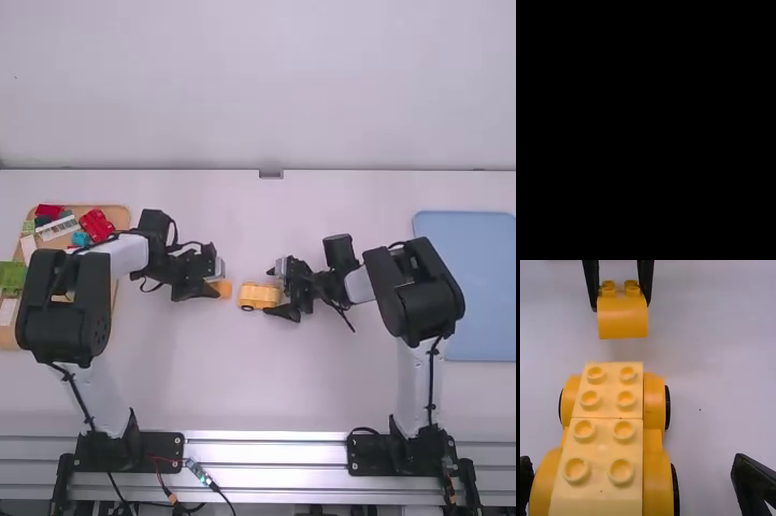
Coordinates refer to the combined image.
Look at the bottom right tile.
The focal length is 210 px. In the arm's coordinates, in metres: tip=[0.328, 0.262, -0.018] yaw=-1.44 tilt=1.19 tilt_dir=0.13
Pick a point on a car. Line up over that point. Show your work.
Car: pixel (604, 442)
Spot straight below the gripper: (632, 466)
Error right in the image ≈ -0.011 m
Error up in the image ≈ 0.001 m
Image right, in the arm's axes = (cos(yaw), sin(yaw)) = (cos(-1.44), sin(-1.44)) = (0.130, -0.991)
Image up, in the arm's axes = (-sin(yaw), cos(yaw)) = (0.991, 0.130)
Move = error right × image right + error up × image up = -0.011 × (0.130, -0.991) + 0.001 × (0.991, 0.130) = (0.000, 0.011) m
Goal = tip + move = (0.328, 0.262) + (0.000, 0.011) = (0.328, 0.273) m
Length of the move = √(0.000² + 0.011²) = 0.011 m
Lined up already (within 0.02 m)? 0.011 < 0.02, so yes
